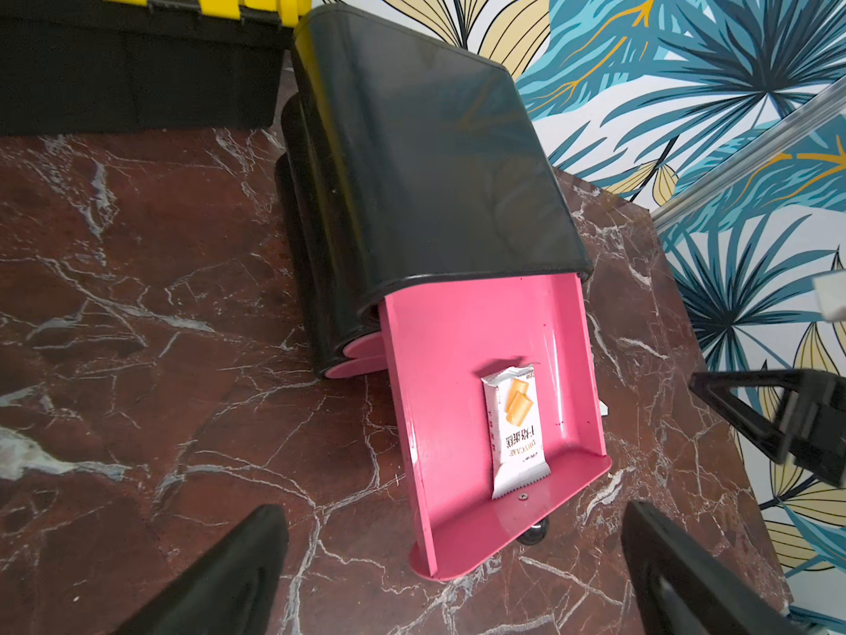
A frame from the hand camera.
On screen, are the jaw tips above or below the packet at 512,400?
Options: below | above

below

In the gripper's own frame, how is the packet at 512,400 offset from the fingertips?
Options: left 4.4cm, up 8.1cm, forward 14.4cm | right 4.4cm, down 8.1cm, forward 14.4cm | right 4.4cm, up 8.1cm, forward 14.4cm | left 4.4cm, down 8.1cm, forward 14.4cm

right 4.4cm, down 8.1cm, forward 14.4cm

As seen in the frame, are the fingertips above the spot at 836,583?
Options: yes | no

yes

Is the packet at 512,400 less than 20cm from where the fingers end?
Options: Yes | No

Yes

